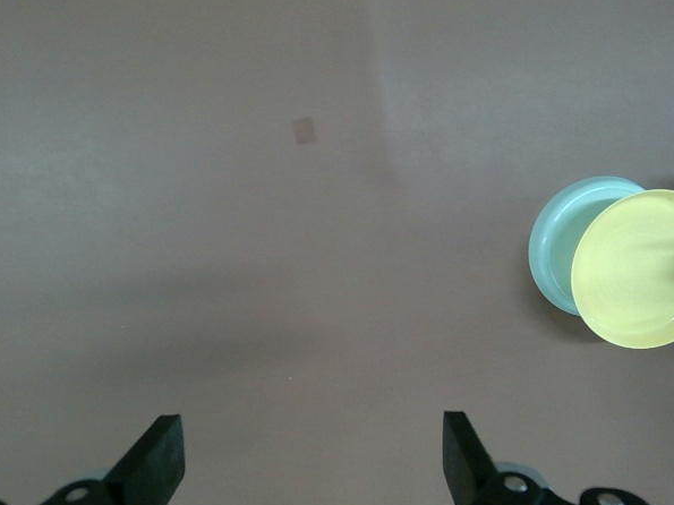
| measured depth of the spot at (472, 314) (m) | 0.572 |
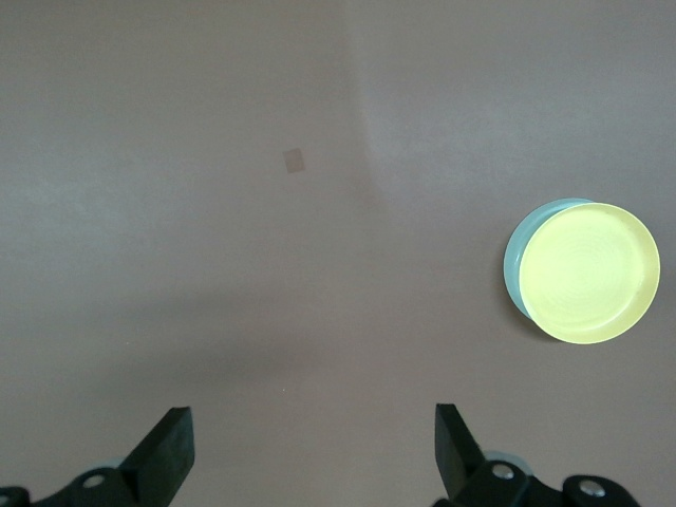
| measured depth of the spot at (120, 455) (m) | 0.596 |
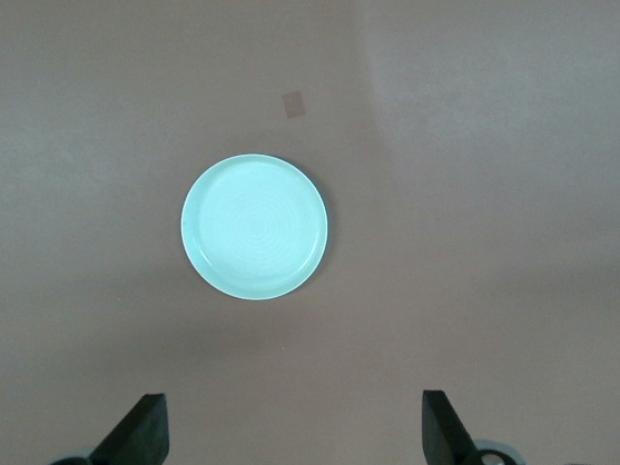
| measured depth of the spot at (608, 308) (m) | 0.557 |
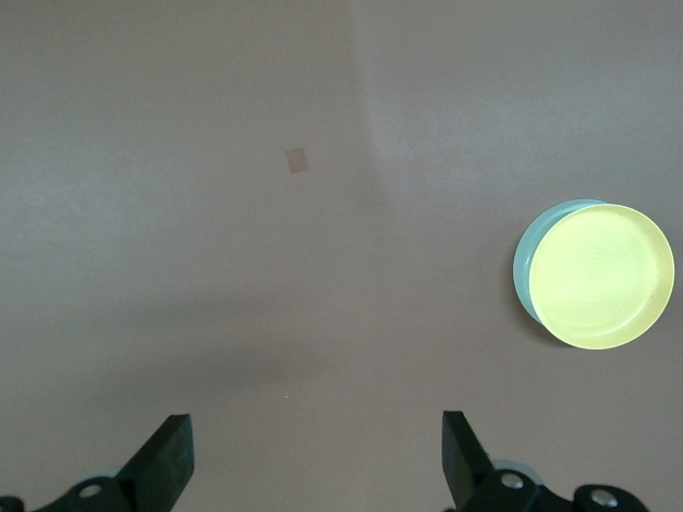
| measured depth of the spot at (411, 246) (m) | 0.559 |
